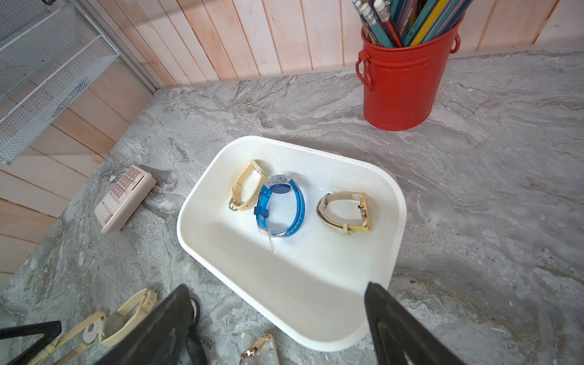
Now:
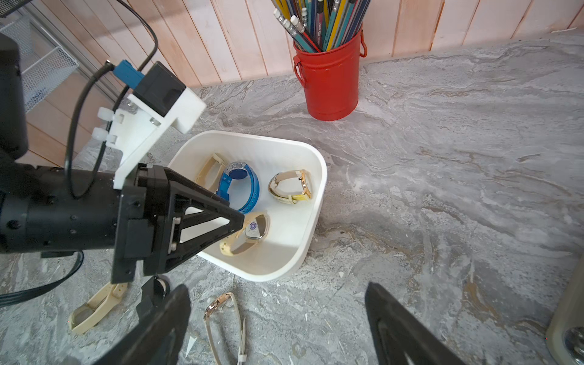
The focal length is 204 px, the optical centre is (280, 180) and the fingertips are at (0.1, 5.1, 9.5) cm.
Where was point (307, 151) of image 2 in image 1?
[375, 175]
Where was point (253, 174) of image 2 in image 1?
[298, 191]
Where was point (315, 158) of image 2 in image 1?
[387, 186]
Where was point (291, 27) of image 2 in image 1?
[371, 15]
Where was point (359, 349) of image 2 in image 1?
out of view
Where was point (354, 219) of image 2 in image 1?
[430, 266]
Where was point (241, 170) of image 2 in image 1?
[285, 185]
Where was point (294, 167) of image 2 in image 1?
[351, 188]
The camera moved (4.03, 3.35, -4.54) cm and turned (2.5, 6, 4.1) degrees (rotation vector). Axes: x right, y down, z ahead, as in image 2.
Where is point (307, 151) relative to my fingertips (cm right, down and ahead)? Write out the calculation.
Same point in image 1: (375, 175)
Lens distortion: small
Corrected for the turn = (375, 175) rotated by (-2.5, -6, -4.1) degrees = (350, 178)
Parallax in x = 350 − 307 = 43 px
Pixels from centre = 350 − 280 = 70 px
Depth = (focal length × move right − pixels from centre × move ahead) ÷ parallax = (204 × 4.03 − 70 × (-4.54)) ÷ 43 = (822.12 − (-317.8)) ÷ 43 = 1139.92 ÷ 43 = 26.5 cm
Right of the camera ≈ 3.5 cm
Down from the camera ≈ -3.5 cm
From the fingertips = (right, down, depth) − fingertips = (3.5, -3.5, 26.5) − (0.1, 5.1, 9.5) = (3.4, -8.6, 17.0) cm
Between the fingers? no
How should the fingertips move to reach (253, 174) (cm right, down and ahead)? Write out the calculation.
Same point in image 1: (298, 191)
Lens distortion: small
Corrected for the turn = (298, 191) rotated by (-2.5, -6, -4.1) degrees = (278, 199)
Parallax in x = 278 − 253 = 25 px
Pixels from centre = 278 − 280 = -2 px
Depth = (focal length × move right − pixels from centre × move ahead) ÷ parallax = (204 × 4.03 − (-2) × (-4.54)) ÷ 25 = (822.12 − 9.08) ÷ 25 = 813.04 ÷ 25 = 32.5 cm
Right of the camera ≈ -4.3 cm
Down from the camera ≈ -0.8 cm
From the fingertips = (right, down, depth) − fingertips = (-4.3, -0.8, 32.5) − (0.1, 5.1, 9.5) = (-4.4, -5.9, 23.0) cm
Between the fingers? no
